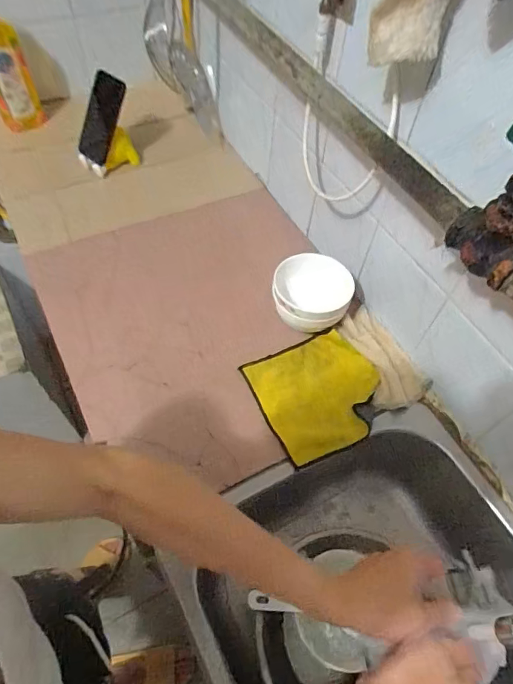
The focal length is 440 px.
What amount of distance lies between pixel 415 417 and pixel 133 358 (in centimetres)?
41.4

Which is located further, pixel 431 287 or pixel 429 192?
pixel 431 287

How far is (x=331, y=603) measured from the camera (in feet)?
1.075

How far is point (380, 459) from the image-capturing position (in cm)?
68.6

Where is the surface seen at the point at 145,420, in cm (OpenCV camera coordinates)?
(-14.8, 10.7, 58.0)

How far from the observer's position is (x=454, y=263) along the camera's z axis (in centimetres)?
51.6

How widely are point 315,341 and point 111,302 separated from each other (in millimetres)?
328

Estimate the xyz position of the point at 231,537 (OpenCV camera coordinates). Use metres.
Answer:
(-0.020, 0.154, 0.333)

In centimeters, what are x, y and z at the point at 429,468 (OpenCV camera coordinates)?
(27.5, 20.2, 67.4)

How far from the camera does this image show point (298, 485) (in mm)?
659

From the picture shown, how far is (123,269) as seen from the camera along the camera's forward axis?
2.444ft

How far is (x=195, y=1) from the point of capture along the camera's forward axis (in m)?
0.787

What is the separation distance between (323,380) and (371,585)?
0.332m

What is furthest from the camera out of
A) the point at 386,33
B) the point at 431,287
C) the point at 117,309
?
the point at 117,309

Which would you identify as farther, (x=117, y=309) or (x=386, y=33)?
(x=117, y=309)

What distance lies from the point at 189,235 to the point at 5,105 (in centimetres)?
47.9

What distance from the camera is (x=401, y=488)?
677 millimetres

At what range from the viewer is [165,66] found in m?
0.938

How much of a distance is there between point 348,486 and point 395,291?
0.312 meters

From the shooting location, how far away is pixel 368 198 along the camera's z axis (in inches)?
24.65

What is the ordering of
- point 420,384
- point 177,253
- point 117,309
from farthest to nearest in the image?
point 177,253
point 117,309
point 420,384

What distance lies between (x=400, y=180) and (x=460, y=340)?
22.3cm

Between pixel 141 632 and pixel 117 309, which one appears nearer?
pixel 117 309
